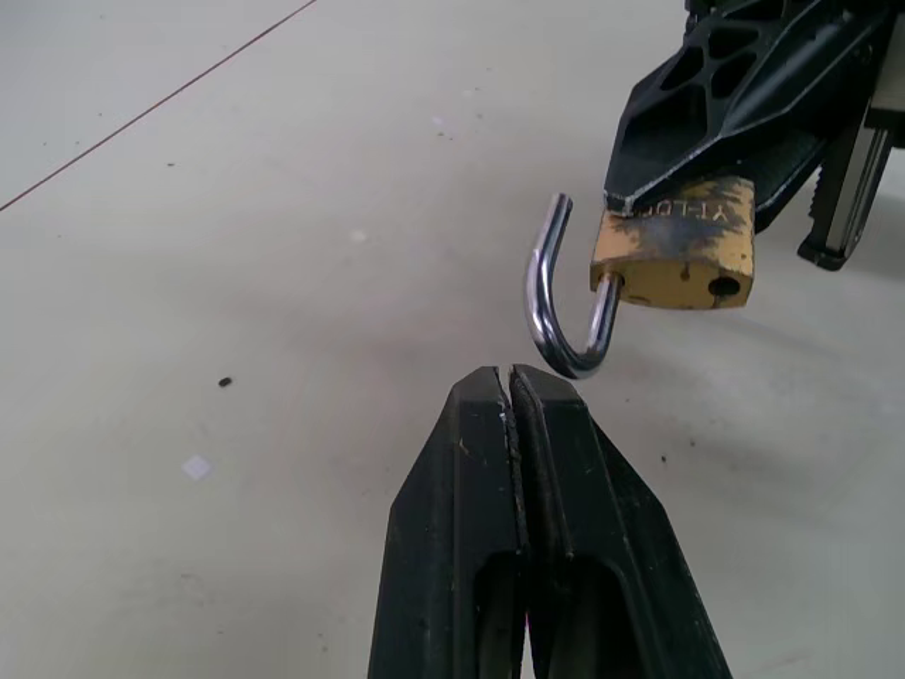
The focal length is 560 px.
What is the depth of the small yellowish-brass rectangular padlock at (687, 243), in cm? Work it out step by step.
Physical span ~ 2.4 cm
Edges: (597, 243), (752, 243)
Apparent span = 752 - 597 = 155 px
Depth = focal length * physical span / apparent span = 560 * 2.4 / 155 = 8.7 cm
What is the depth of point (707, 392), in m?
0.17
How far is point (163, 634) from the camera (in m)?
0.10
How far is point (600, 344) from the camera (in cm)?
9.5
